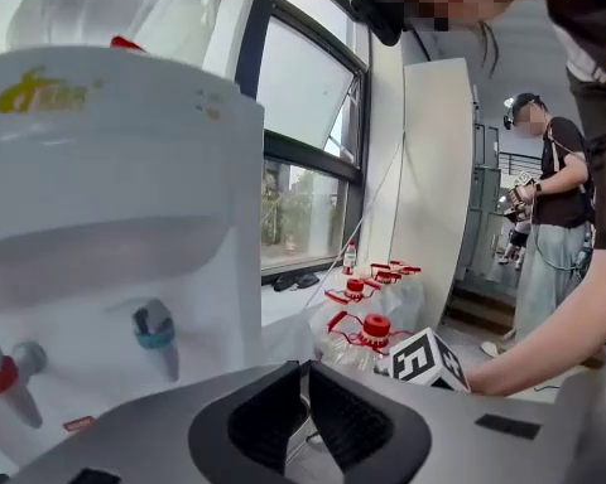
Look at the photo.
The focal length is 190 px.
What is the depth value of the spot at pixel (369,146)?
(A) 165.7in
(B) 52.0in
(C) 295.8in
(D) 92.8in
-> (B)
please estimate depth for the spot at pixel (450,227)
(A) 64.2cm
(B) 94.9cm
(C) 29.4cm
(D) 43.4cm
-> (B)
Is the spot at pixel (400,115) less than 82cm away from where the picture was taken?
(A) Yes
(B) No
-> (B)
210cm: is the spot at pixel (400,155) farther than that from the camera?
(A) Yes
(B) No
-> (B)
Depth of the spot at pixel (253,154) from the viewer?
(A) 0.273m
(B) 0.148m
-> (B)
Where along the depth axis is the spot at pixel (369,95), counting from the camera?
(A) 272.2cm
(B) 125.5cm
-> (B)
